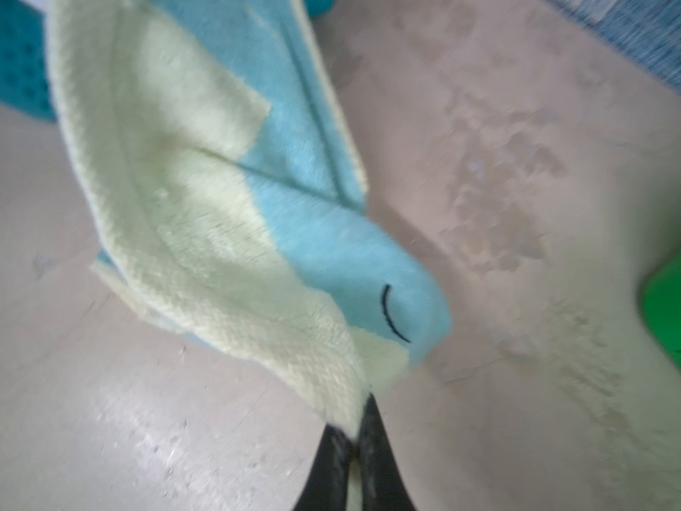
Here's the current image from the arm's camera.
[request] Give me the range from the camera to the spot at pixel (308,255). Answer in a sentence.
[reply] In this image, the depth of the spot at pixel (308,255) is roughly 0.150m.
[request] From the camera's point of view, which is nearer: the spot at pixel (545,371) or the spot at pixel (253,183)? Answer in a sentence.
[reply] Of the two, the spot at pixel (545,371) and the spot at pixel (253,183), the one nearest the camera is the spot at pixel (253,183).
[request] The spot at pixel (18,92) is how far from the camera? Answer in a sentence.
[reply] The depth of the spot at pixel (18,92) is 0.205m.
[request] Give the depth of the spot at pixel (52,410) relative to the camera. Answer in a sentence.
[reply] Measured from the camera, the spot at pixel (52,410) is 0.188m away.
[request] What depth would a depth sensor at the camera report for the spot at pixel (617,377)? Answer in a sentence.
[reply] From the lens, the spot at pixel (617,377) is about 0.212m away.
